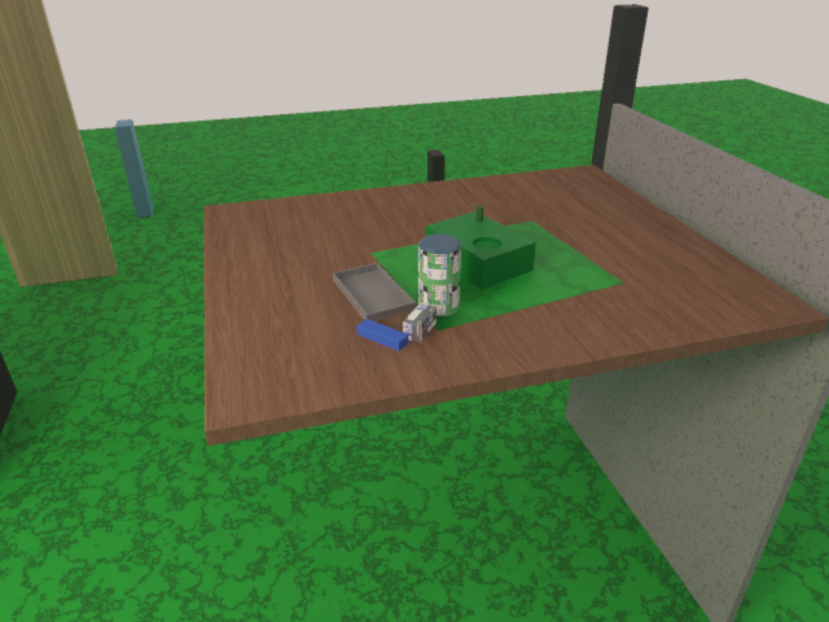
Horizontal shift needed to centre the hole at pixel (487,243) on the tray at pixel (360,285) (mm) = 215
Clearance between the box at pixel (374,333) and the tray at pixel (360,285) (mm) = 13
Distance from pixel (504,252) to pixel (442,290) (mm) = 168
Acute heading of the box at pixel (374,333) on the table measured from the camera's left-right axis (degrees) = 35
